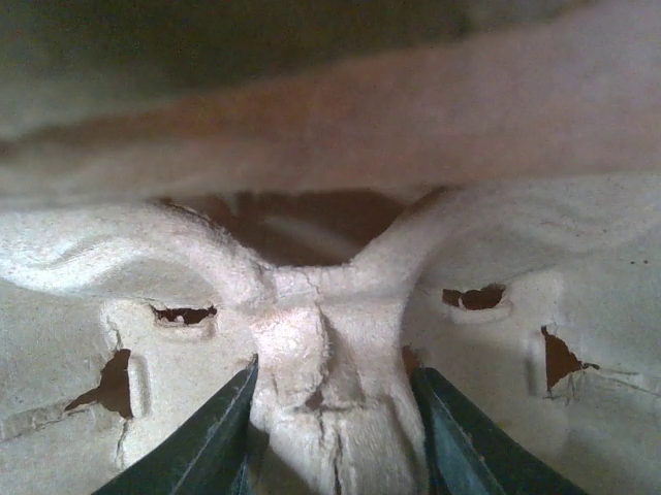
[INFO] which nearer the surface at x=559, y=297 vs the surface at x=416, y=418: The surface at x=416, y=418.
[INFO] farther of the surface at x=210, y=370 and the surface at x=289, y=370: The surface at x=210, y=370.
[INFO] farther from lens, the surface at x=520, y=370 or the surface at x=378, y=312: The surface at x=520, y=370.
